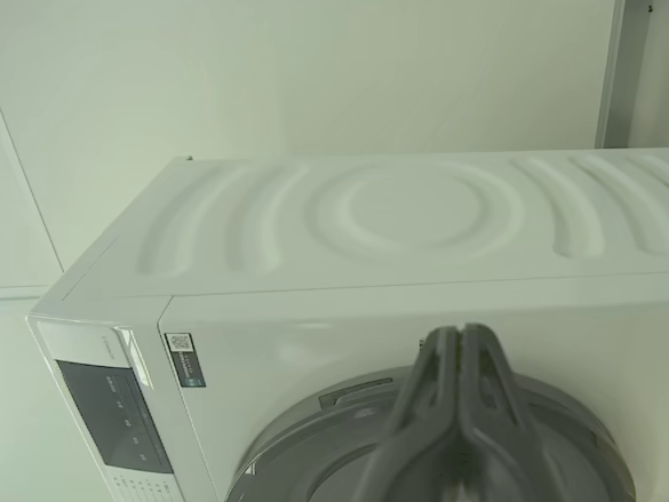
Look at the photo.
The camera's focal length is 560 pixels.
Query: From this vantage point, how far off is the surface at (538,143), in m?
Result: approx. 1.080 metres
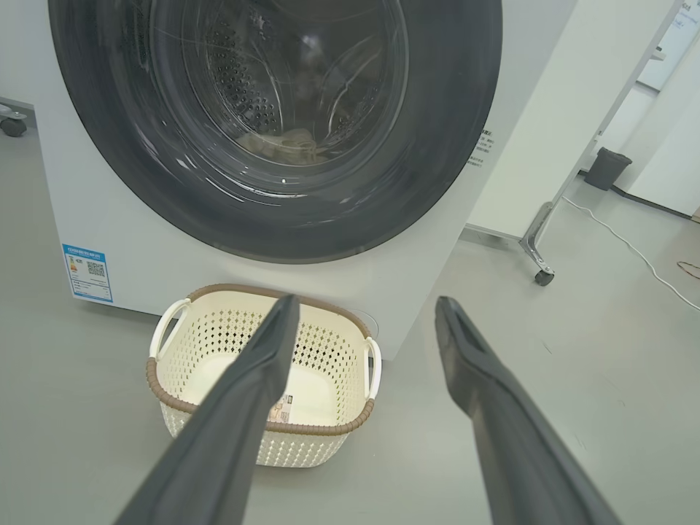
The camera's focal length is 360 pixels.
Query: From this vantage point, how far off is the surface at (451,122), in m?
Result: approx. 0.394 metres
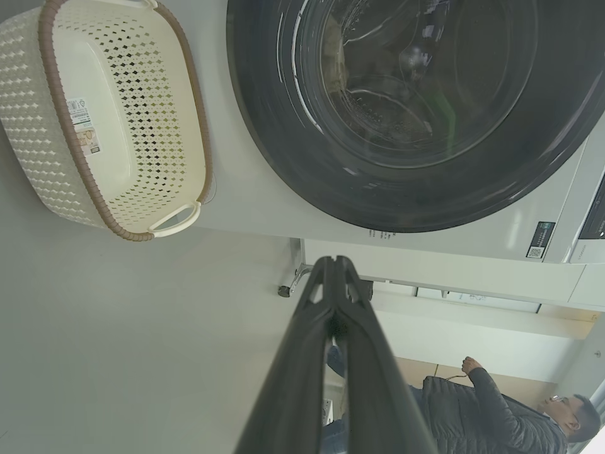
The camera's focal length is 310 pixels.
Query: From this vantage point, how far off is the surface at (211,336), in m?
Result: approx. 0.885 metres
